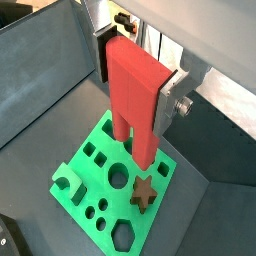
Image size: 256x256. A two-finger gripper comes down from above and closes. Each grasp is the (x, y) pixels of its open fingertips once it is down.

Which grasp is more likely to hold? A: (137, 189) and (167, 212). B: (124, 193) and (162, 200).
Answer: B

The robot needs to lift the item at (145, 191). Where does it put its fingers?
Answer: [[128, 184], [158, 206]]

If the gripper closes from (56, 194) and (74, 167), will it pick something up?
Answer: Yes

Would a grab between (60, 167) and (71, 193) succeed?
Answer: No

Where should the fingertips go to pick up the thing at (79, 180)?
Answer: [[68, 164], [75, 207]]

